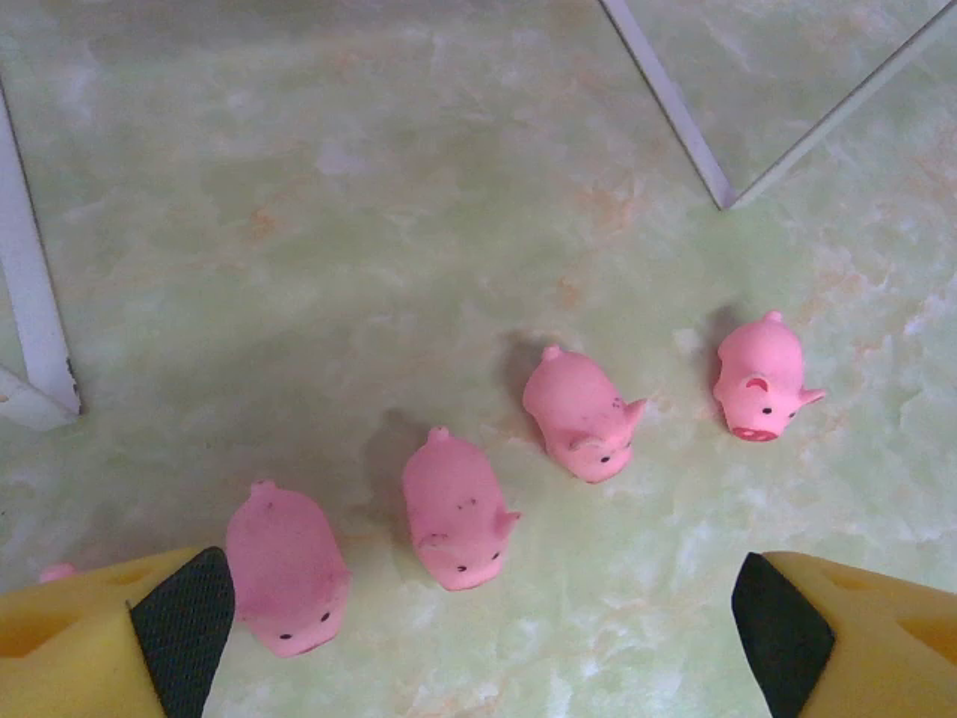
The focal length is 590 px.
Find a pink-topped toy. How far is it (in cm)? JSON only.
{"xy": [758, 389], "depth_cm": 21.8}
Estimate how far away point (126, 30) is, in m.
0.234
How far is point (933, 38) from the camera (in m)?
0.185
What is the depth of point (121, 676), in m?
0.071
